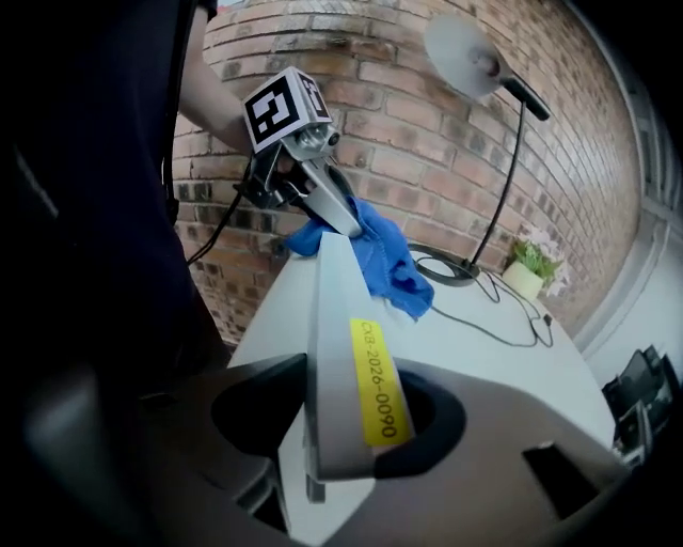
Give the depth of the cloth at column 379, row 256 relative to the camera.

~0.176 m.

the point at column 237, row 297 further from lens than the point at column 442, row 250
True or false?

True.

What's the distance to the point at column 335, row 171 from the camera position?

~0.186 m.

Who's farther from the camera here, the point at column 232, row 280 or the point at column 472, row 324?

The point at column 232, row 280.

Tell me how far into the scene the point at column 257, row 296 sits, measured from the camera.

~0.490 m.

